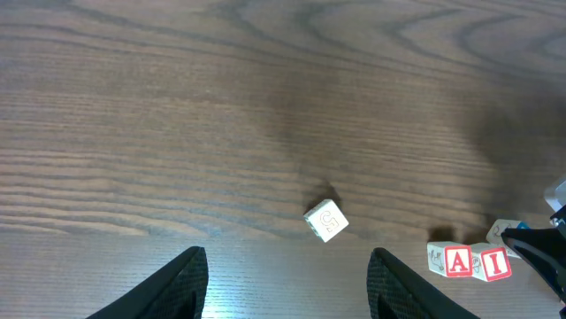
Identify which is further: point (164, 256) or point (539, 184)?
point (539, 184)

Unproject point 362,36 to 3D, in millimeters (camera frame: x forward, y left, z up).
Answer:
(345, -93, 148)

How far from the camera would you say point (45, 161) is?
0.288 m

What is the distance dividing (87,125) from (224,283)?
8.50 inches

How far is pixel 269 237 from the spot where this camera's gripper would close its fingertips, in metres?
0.213

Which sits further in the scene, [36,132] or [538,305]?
[538,305]

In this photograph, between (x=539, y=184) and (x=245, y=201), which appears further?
(x=539, y=184)

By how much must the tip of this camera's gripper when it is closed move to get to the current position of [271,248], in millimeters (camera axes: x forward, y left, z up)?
(205, 14, -59)

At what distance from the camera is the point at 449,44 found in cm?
35.7

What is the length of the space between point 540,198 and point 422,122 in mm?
171

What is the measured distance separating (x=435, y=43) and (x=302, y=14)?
0.170 m

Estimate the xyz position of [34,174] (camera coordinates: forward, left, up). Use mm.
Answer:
(285, 252, -14)

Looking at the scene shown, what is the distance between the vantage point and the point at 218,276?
29.1 centimetres

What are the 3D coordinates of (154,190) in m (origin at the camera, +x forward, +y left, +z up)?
(0.296, 0.135, -0.031)

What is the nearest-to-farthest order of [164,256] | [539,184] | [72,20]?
[164,256]
[72,20]
[539,184]

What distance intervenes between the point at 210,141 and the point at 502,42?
38.8 cm

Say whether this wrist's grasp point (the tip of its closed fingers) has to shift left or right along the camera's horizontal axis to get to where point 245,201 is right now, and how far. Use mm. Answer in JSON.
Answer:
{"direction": "left", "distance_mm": 41}

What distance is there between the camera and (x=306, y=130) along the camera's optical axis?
32.2 centimetres

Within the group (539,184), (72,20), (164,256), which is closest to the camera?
(164,256)

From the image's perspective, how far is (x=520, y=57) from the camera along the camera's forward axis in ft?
1.199

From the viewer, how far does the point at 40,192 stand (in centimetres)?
28.4

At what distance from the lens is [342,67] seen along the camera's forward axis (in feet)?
1.104

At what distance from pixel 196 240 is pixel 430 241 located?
0.255 metres

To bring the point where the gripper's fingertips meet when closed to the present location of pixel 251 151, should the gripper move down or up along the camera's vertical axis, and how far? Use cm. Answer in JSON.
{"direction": "up", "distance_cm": 4.3}

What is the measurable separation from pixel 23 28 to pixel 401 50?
423 millimetres

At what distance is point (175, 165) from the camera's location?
301 mm

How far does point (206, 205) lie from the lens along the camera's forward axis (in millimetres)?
299
